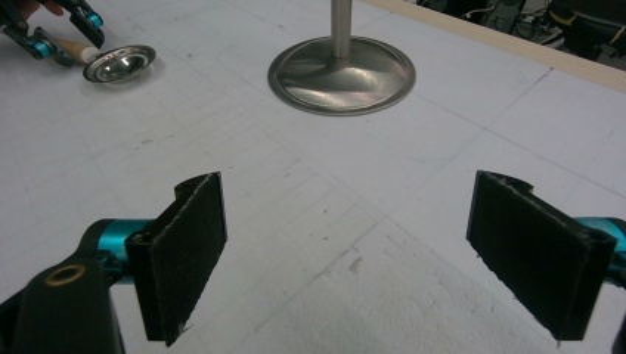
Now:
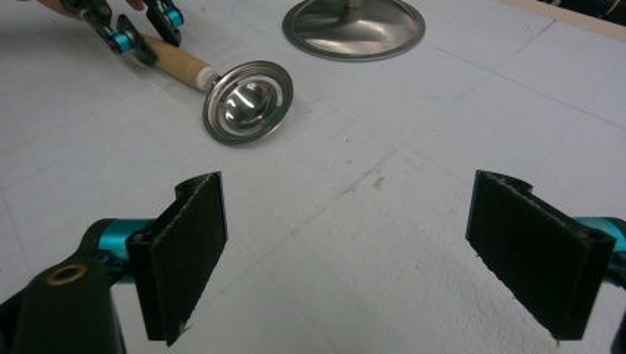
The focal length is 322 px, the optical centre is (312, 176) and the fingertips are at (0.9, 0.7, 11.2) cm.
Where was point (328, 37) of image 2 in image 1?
[314, 87]
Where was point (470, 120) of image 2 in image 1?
[459, 187]
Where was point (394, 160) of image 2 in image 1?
[375, 235]
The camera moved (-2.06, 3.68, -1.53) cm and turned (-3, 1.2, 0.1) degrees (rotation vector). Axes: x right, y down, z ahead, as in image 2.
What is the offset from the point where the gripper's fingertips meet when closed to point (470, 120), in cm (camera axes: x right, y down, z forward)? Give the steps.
Match in image 1: (459, 187)
Lens distortion: small
Without the rotation = (459, 187) rotated by (3, -1.2, -0.1) degrees = (451, 170)
Parallax in y = 170 - 120 = 50 px
Pixels from centre = 170 - 176 = -6 px
Depth = (focal length × move down - pixels from centre × move ahead) / parallax = (322 × 3.68 - (-6) × (-1.53)) / 50 = (1184.96 - 9.18) / 50 = 1175.78 / 50 = 23.5 cm
Right of the camera = (x - centre x) × depth / focal length = (470 - 312) × 23.5 / 322 = 11.5 cm
Down from the camera = (y - centre y) × depth / focal length = (120 - 176) × 23.5 / 322 = -4.1 cm
Offset = (right, down, depth) - fingertips = (11.5, -4.1, 23.5) - (0.9, 0.7, 11.2) = (10.6, -4.8, 12.3) cm
Is that point where the fingertips would close? no
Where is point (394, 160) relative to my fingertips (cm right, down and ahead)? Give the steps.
Match in image 1: (375, 235)
Lens distortion: small
Without the rotation = (375, 235) rotated by (3, -1.2, -0.1) degrees = (368, 217)
Parallax in y = 217 - 160 = 57 px
Pixels from centre = 217 - 176 = 41 px
Depth = (focal length × move down - pixels from centre × move ahead) / parallax = (322 × 3.68 - 41 × (-1.53)) / 57 = (1184.96 - (-62.73)) / 57 = 1247.69 / 57 = 21.9 cm
Right of the camera = (x - centre x) × depth / focal length = (394 - 312) × 21.9 / 322 = 5.6 cm
Down from the camera = (y - centre y) × depth / focal length = (160 - 176) × 21.9 / 322 = -1.1 cm
Offset = (right, down, depth) - fingertips = (5.6, -1.1, 21.9) - (0.9, 0.7, 11.2) = (4.7, -1.8, 10.7) cm
Is that point where the fingertips would close? no
